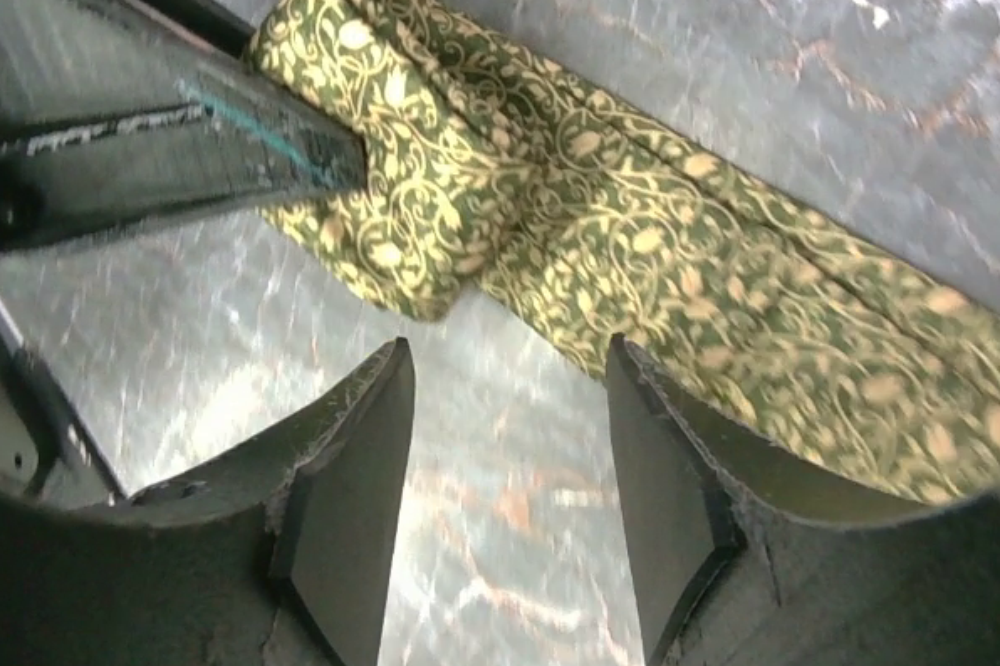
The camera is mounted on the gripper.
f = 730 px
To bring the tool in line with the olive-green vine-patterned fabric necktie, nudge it right.
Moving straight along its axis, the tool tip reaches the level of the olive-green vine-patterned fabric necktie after 2.5 centimeters.
